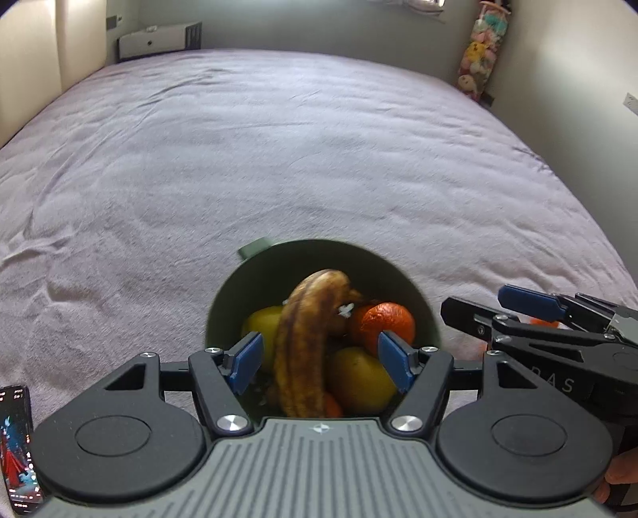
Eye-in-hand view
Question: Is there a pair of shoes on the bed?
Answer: No

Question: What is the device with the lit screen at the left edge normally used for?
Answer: Making calls and using apps

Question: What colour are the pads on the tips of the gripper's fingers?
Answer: The pads on the gripper's fingertips are blue.

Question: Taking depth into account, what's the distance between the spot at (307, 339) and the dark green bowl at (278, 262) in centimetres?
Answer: Best guess: 9.7 centimetres.

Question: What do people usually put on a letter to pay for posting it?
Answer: A postage stamp

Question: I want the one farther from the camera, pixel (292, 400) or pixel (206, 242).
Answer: The more distant is pixel (206, 242).

